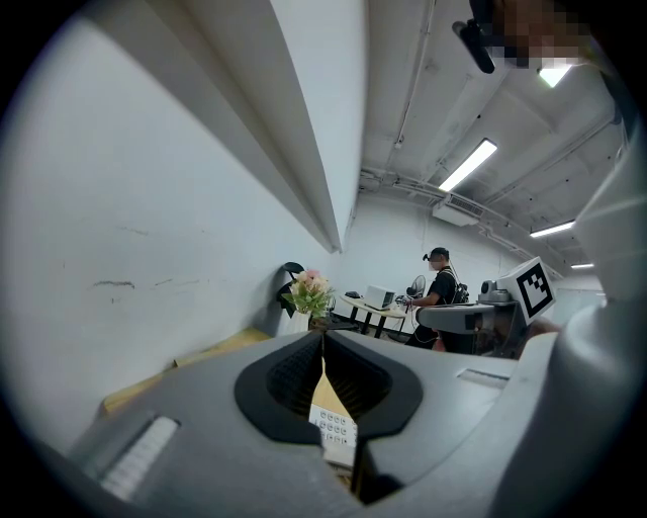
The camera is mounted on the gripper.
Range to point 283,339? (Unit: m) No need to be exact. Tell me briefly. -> 0.1 metres.
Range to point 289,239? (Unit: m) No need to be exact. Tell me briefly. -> 0.9 metres.
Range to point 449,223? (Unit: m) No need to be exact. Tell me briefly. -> 3.4 metres.
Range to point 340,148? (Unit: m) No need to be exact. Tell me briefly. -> 0.7 metres.
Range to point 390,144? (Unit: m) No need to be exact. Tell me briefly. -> 2.0 metres.
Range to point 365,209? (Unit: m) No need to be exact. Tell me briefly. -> 3.8 metres.
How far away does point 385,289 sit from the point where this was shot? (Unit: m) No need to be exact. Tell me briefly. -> It's about 1.9 metres away.
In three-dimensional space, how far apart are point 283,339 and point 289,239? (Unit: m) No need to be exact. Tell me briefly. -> It's about 0.8 metres.
